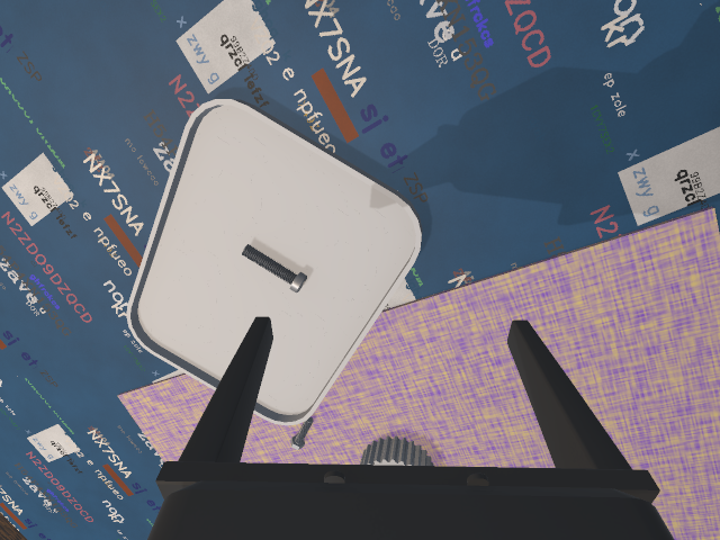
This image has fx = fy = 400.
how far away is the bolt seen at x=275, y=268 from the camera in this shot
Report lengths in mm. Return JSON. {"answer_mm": 242}
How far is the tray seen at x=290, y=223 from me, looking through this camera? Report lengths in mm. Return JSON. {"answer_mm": 240}
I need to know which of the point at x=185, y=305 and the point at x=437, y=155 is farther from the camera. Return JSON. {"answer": "point at x=185, y=305"}
